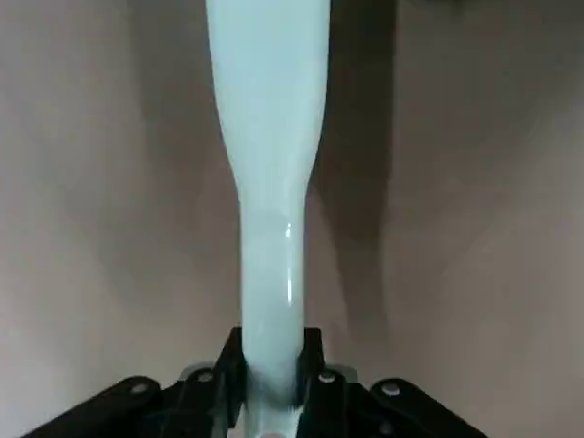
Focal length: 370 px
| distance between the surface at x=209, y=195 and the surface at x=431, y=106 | 11.8 cm. |
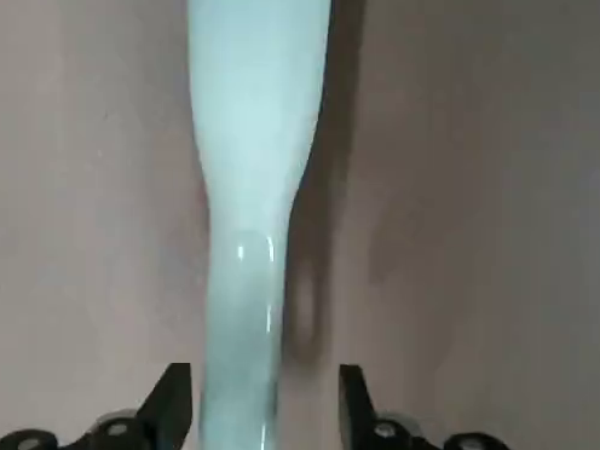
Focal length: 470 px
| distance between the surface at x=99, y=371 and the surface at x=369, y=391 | 12.3 cm. |
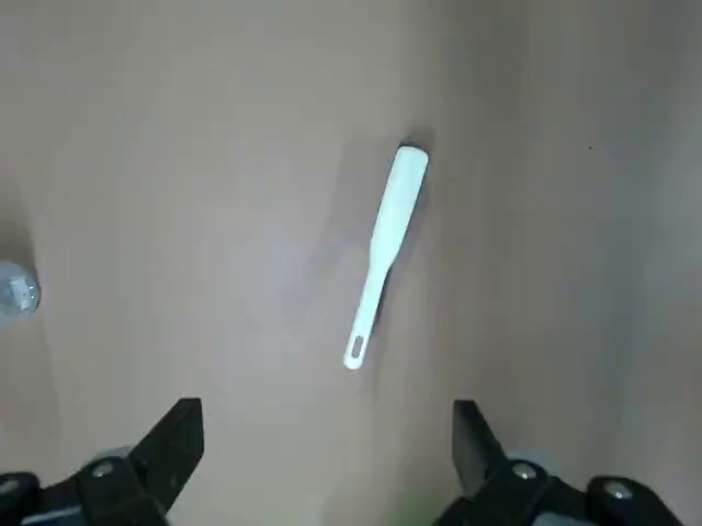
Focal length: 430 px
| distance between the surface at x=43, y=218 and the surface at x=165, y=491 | 60.3 cm. |
